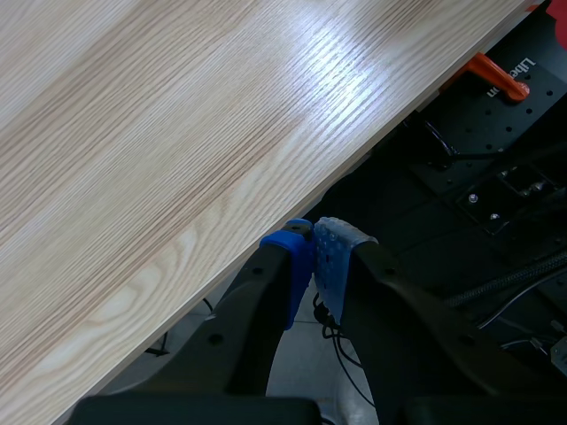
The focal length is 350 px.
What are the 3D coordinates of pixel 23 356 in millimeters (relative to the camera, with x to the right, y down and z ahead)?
(-170, 89, 223)

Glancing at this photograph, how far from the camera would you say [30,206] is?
245mm

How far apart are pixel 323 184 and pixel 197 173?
0.08 metres

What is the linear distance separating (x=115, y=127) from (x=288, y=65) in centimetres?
12.7

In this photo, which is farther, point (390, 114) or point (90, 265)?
point (90, 265)

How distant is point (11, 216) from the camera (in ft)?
0.81

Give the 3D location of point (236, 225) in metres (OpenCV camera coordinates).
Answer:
(-0.030, 0.003, 0.208)

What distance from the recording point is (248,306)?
7.5 cm

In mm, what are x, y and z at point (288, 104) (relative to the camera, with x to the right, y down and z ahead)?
(1, -72, 215)

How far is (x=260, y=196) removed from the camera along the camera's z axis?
20.8 centimetres

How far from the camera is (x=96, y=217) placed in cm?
23.1

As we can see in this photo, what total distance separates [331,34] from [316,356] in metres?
0.81

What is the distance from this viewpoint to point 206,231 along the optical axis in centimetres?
21.1

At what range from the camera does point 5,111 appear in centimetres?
26.9

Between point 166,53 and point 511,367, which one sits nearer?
point 511,367

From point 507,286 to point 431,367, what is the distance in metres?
0.33

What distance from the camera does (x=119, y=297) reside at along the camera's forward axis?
21.6cm

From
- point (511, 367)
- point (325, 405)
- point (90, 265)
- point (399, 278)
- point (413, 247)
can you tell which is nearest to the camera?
point (511, 367)

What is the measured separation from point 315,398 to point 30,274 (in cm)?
79.6

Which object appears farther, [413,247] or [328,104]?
[413,247]

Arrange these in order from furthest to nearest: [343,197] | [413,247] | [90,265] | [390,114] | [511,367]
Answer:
[343,197] → [413,247] → [90,265] → [390,114] → [511,367]

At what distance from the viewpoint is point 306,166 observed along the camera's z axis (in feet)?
0.67

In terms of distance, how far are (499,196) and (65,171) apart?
0.41 m
